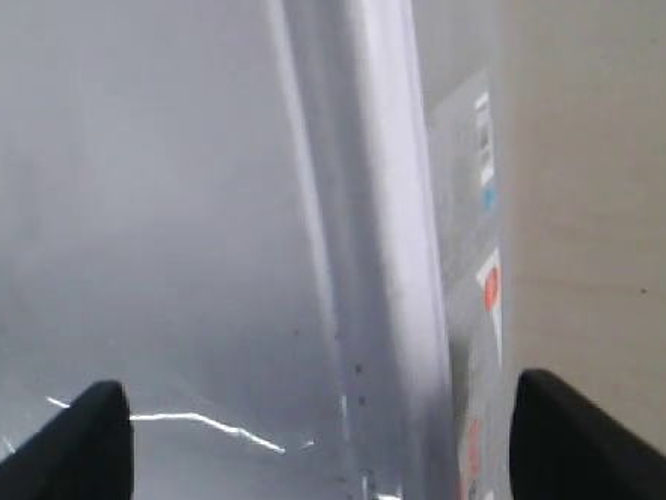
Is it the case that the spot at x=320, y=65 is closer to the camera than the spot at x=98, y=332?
Yep
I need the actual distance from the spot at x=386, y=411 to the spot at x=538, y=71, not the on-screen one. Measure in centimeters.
7.4
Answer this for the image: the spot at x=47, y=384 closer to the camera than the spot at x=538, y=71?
Nope
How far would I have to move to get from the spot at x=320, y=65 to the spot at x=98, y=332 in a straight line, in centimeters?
8.1
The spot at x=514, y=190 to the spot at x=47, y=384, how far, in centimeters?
11.4
